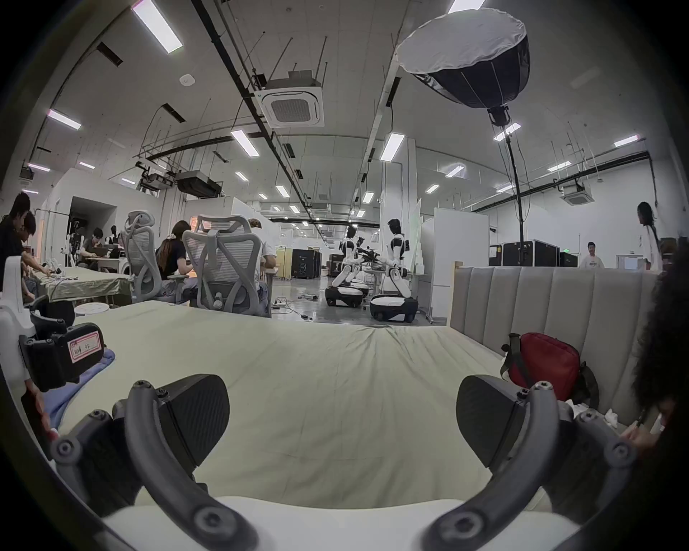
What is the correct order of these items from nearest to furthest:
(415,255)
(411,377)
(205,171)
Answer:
(411,377), (415,255), (205,171)

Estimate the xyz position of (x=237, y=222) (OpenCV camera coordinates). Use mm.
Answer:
(-599, -300, 1018)

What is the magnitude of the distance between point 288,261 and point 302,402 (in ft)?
23.958

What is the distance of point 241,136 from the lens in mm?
3212

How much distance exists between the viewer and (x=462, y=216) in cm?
272.0

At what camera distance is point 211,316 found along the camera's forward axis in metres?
0.923

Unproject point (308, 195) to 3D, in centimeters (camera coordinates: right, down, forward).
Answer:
(-148.9, -331.4, 794.5)

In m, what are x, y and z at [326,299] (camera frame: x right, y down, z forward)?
(-0.331, 0.436, 3.701)

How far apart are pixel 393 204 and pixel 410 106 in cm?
287.2

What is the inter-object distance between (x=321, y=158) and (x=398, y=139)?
3.907 metres

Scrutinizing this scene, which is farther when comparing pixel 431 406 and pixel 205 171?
pixel 205 171

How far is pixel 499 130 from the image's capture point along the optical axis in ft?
11.934

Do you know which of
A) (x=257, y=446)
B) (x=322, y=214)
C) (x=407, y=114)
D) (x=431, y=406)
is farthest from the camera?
(x=322, y=214)

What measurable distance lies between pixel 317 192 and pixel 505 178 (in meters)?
7.713

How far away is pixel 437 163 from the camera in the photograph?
591.1 cm

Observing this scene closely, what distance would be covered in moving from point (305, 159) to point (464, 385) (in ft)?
25.860

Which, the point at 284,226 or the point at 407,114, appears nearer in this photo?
the point at 407,114

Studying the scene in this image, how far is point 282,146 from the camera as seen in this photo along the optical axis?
589.2 cm

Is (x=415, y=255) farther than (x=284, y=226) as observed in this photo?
No

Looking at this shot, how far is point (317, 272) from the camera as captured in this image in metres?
7.448

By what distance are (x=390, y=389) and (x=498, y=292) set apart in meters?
0.580

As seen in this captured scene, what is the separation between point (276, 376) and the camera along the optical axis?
495 mm

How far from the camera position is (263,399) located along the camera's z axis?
0.385 meters
